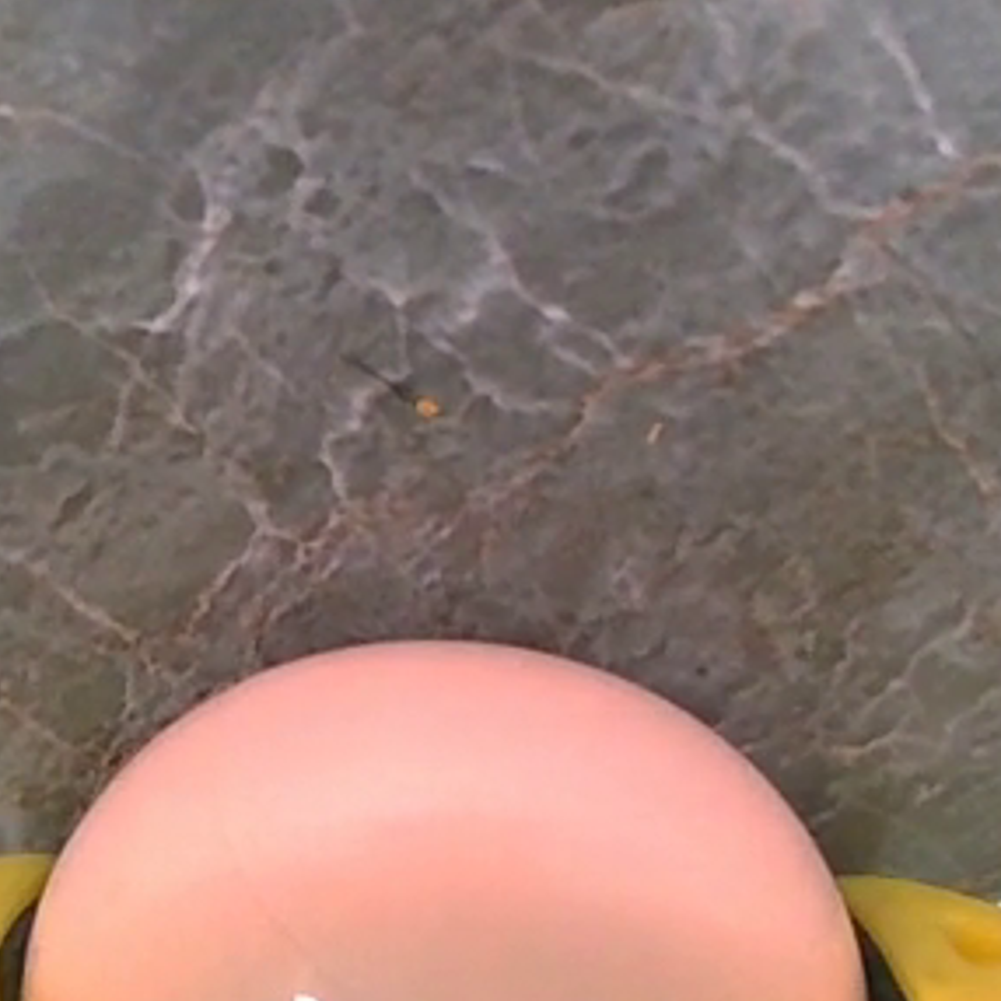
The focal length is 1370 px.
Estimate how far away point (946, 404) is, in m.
0.074
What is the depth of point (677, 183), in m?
0.069
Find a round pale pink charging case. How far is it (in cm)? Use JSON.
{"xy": [439, 957], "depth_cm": 7.1}
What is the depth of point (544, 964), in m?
0.071
